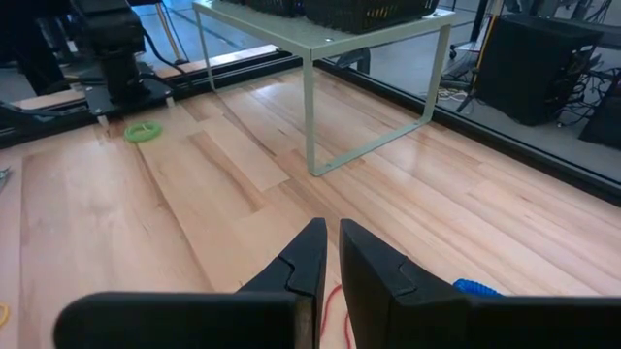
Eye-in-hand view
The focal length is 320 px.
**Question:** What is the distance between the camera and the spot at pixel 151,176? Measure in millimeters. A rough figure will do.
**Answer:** Roughly 392 millimeters

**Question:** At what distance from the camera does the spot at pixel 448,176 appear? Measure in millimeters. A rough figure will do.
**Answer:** Roughly 381 millimeters

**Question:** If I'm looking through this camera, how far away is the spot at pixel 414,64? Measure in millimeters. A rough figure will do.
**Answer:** Roughly 3012 millimeters

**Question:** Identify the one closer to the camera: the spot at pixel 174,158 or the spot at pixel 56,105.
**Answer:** The spot at pixel 174,158

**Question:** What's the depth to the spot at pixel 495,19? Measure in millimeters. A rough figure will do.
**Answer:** Roughly 2018 millimeters

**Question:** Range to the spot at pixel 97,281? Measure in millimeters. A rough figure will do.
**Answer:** Roughly 277 millimeters

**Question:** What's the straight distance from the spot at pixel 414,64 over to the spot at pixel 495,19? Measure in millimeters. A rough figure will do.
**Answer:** Roughly 1014 millimeters

